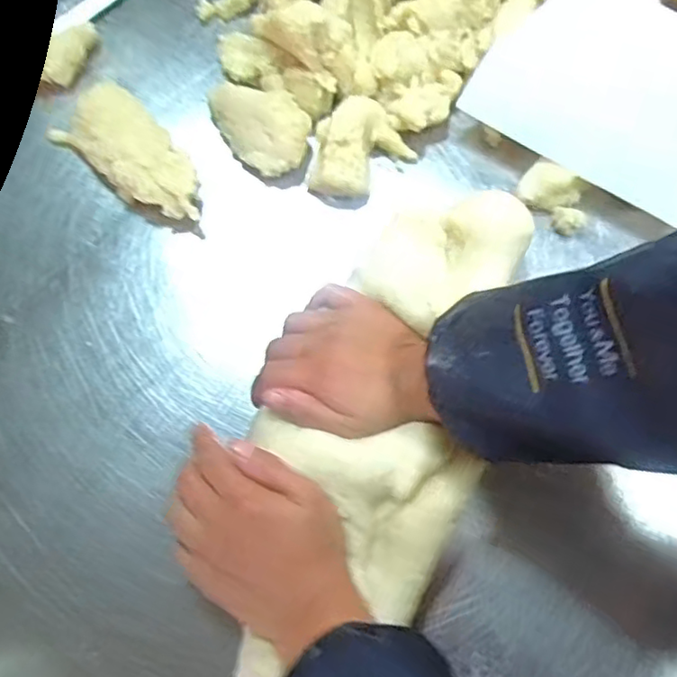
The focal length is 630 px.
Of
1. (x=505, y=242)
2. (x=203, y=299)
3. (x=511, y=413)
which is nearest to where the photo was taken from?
(x=511, y=413)

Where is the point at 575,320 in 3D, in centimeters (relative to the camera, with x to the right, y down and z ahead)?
(10.4, -0.8, 27.6)

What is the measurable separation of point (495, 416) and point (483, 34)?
342 mm

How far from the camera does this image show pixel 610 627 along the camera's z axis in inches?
16.32

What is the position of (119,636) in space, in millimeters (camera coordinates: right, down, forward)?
(-141, 192, 407)

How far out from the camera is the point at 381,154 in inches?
20.35

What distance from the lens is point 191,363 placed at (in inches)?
18.26

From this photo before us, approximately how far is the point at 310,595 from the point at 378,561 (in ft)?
0.191

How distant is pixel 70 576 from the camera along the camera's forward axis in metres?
0.420

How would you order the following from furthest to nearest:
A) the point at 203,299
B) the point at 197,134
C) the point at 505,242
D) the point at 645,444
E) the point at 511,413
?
the point at 197,134 > the point at 203,299 > the point at 505,242 > the point at 511,413 > the point at 645,444

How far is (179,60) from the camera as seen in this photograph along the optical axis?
0.547m

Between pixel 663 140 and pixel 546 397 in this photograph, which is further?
pixel 663 140

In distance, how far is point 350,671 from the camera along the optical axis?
277 mm

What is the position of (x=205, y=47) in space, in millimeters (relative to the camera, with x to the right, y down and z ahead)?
(-116, -254, 550)

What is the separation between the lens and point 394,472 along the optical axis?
1.220 ft

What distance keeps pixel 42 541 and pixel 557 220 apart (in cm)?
43.4

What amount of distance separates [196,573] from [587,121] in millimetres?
445

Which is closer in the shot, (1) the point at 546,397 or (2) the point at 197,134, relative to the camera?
(1) the point at 546,397

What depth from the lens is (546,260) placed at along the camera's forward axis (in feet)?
1.578

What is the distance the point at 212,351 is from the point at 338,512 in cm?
16.0

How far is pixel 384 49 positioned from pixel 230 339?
264 mm

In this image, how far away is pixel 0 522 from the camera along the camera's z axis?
17.03 inches

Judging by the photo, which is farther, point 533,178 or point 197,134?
point 197,134
